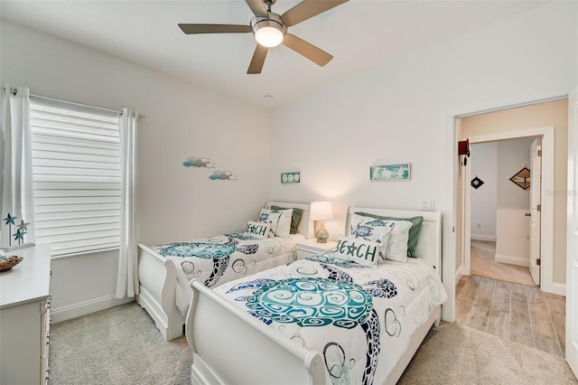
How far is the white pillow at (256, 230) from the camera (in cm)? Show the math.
Endpoints: (245, 227), (269, 231)
True span: about 34.5 cm
Span in the image = sqrt((269 - 245)^2 + (231 - 227)^2) = 24 px
Focal length: about 240 px
Distance from the camera = focal length * true span / span in the image = 240 * 34.5 / 24 = 345.0 cm
